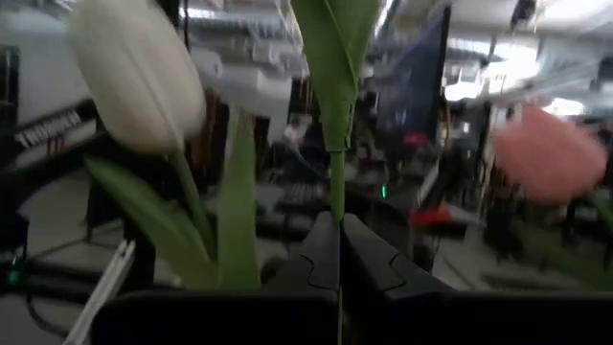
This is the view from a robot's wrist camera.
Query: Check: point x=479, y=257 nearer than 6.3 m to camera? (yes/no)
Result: yes
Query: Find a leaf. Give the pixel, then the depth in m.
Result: x=335, y=38, 0.1 m
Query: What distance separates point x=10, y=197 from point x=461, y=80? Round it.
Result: about 4.8 m
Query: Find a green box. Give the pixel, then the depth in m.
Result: not in the image
